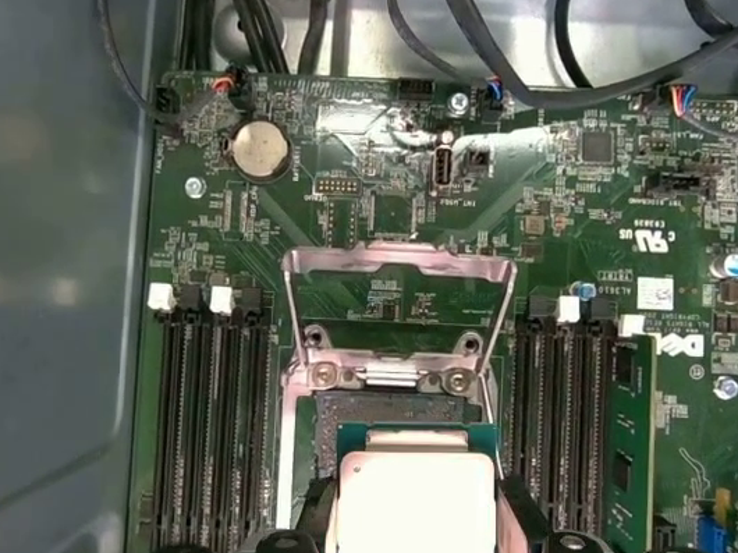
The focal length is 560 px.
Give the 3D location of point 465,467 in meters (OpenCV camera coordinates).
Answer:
(0.026, 0.051, 0.149)

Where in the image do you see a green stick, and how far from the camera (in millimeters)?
(632,442), 173 millimeters

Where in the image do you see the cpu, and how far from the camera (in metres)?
[415, 518], 0.149 metres

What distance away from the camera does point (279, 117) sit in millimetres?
204

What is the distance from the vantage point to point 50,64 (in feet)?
0.467

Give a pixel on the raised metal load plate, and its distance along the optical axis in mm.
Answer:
(401, 294), 200 mm

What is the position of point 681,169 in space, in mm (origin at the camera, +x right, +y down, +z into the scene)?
(115, -39, 198)

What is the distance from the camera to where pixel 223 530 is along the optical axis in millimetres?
195

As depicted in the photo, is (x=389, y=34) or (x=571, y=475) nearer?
(x=571, y=475)

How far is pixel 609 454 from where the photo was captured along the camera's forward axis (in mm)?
189

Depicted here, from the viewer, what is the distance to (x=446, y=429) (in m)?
0.157

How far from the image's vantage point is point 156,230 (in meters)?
0.202

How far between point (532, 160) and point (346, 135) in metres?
0.069

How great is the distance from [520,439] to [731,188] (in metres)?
0.121

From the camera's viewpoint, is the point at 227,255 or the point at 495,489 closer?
the point at 495,489

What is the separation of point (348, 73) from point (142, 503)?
0.177 m

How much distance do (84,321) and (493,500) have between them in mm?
130

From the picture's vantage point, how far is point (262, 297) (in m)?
0.186

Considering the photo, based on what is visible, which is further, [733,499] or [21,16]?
[733,499]

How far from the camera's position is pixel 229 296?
0.600ft
